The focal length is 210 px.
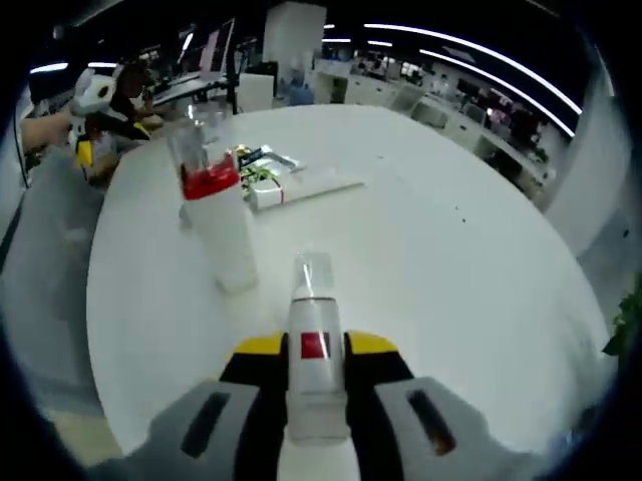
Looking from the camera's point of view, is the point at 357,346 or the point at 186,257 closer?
the point at 357,346

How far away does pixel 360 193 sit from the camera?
327mm

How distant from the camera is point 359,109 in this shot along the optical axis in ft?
2.519

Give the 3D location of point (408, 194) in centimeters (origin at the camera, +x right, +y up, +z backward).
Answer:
(16.0, 8.0, -34.6)

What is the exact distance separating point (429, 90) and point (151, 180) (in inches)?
220.07

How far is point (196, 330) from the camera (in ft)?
0.531

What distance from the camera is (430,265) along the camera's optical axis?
0.244m

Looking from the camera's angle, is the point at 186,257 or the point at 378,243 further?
the point at 378,243

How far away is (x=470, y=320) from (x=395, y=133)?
0.602m

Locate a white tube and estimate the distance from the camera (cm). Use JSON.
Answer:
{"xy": [304, 186], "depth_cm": 28.6}

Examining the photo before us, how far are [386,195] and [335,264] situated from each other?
170 millimetres

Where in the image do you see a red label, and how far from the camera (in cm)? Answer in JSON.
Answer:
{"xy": [314, 341], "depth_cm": 9.5}

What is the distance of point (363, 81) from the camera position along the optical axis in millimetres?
2228

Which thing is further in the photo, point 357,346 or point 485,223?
point 485,223

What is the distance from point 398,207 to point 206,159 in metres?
0.287

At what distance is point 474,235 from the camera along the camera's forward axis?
0.295 m

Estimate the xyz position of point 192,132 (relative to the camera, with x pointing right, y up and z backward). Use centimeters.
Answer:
(-6.7, 5.6, -8.6)

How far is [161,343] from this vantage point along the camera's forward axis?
0.143 m

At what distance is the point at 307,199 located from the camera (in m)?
0.302

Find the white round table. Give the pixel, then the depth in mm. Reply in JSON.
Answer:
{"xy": [431, 241], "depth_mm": 274}
